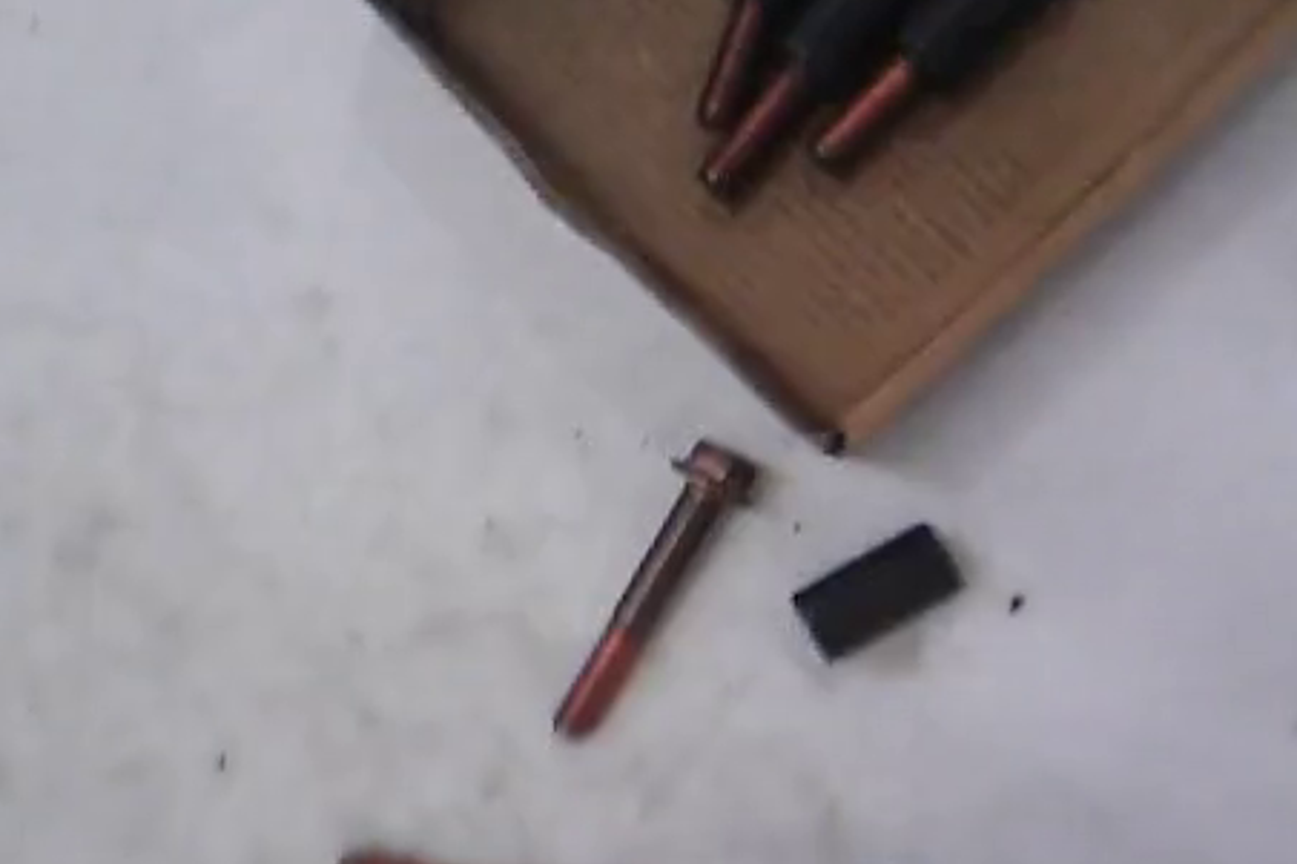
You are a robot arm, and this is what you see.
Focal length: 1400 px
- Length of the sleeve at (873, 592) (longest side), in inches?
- It's 1.3 inches long.
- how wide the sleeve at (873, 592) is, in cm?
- I'd say 1.7 centimeters.
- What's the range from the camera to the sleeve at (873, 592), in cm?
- Roughly 29.4 centimeters.
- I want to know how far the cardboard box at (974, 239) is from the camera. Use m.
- Somewhere near 0.305 meters.
